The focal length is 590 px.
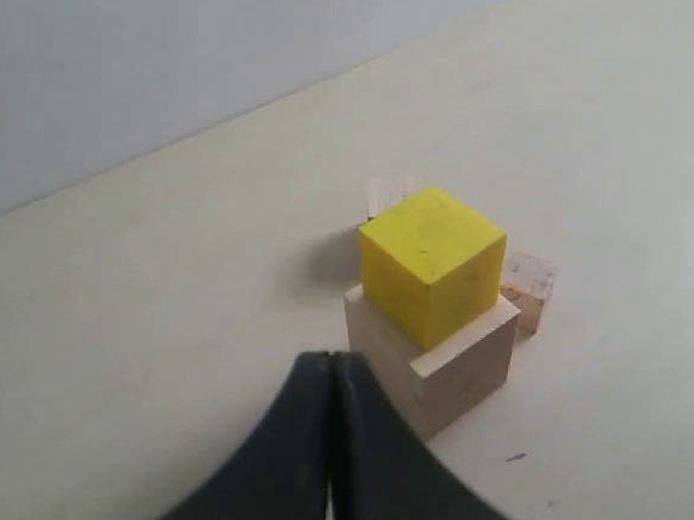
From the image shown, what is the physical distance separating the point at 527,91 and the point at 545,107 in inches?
1.42

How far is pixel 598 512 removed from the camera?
0.363 metres

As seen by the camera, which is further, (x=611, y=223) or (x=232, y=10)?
(x=232, y=10)

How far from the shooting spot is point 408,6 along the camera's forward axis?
2.421ft

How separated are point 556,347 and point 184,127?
0.453m

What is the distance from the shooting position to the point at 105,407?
0.434m

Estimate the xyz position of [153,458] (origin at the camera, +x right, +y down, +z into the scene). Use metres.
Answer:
(-0.132, 0.134, 0.405)

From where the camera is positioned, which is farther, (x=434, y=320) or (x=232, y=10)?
(x=232, y=10)

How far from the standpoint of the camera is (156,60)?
1.948 feet

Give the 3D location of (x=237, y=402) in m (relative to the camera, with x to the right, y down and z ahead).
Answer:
(-0.079, 0.103, 0.428)

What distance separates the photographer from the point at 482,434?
400 millimetres

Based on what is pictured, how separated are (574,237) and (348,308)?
0.235 meters

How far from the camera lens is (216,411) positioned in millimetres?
425

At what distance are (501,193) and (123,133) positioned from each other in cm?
39.4

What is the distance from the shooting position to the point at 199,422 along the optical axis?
421mm

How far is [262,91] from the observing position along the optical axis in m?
0.689

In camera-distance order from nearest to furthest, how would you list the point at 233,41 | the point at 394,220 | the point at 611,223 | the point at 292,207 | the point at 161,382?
the point at 394,220, the point at 161,382, the point at 611,223, the point at 292,207, the point at 233,41

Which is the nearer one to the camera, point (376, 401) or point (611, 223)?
point (376, 401)

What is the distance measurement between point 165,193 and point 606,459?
45.0 cm

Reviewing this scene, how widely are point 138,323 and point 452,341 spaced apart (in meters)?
0.267

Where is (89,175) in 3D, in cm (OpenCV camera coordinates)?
(-27.6, -9.0, 62.6)

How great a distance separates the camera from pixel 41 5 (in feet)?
1.659

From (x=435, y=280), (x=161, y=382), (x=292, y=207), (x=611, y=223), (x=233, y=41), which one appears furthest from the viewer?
(x=233, y=41)
